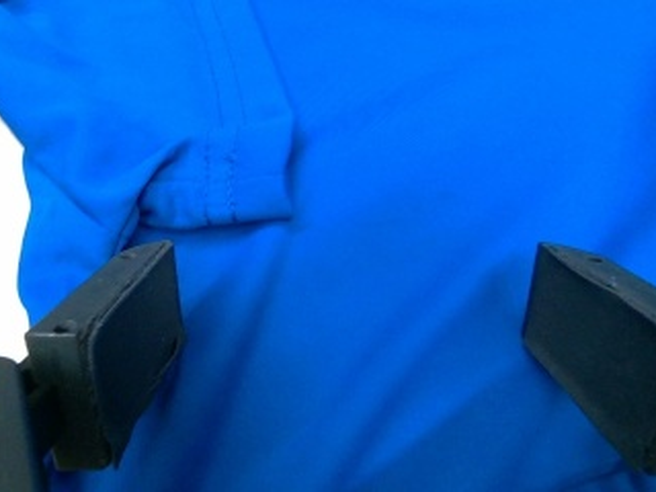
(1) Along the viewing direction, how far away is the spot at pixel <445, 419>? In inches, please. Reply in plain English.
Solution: 3.9 inches from the camera.
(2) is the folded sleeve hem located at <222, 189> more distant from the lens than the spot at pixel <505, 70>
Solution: no
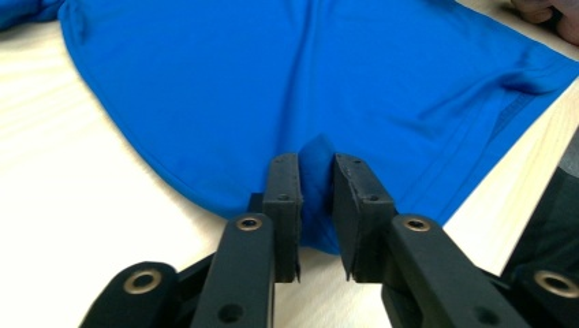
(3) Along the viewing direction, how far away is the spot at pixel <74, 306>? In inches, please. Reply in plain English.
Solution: 4.5 inches from the camera.
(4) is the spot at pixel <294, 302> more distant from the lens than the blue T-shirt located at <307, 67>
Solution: no
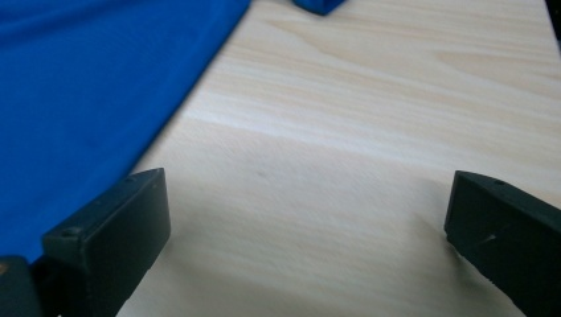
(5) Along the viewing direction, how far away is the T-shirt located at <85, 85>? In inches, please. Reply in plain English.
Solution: 5.3 inches from the camera.
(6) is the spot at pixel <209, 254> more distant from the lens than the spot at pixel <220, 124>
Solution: no
